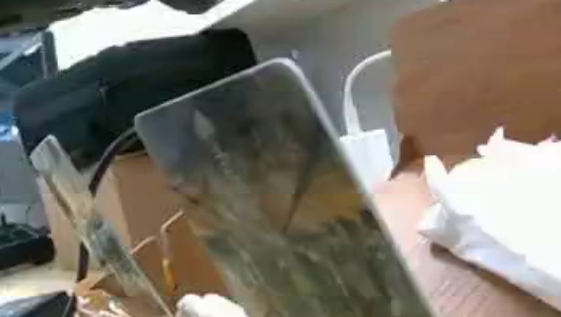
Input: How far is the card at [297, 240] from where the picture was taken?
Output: approx. 0.090 m
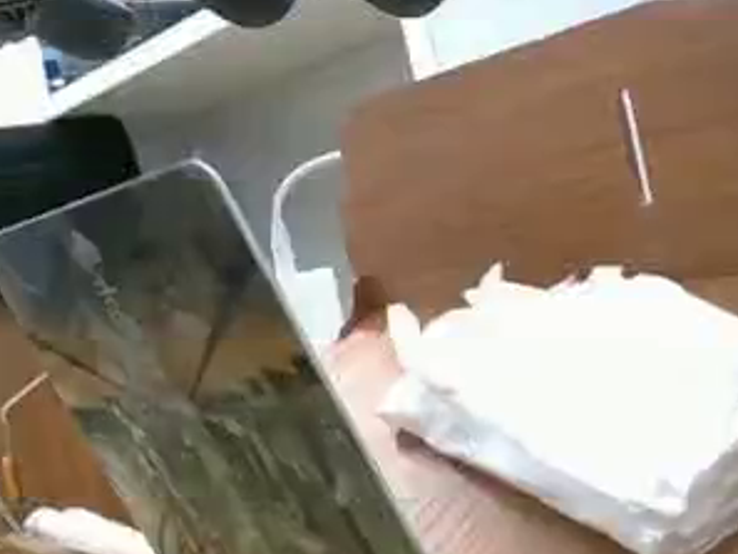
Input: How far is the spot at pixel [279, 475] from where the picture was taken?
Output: approx. 0.100 m
